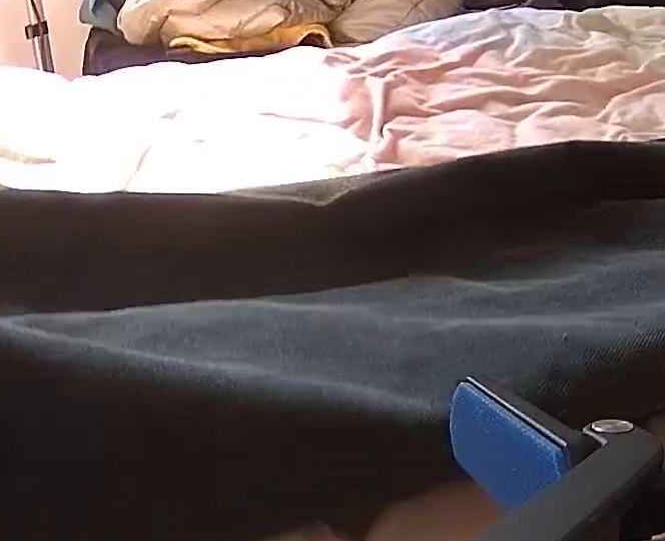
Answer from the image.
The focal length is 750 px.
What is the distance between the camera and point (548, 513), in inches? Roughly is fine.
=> around 3 in
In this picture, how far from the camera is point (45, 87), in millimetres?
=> around 496 mm
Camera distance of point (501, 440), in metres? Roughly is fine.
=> around 0.12 m
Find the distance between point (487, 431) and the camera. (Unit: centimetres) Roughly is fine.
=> around 13 cm
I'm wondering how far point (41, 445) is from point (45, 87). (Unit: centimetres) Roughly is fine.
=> around 39 cm
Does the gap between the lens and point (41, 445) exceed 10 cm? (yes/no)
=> yes
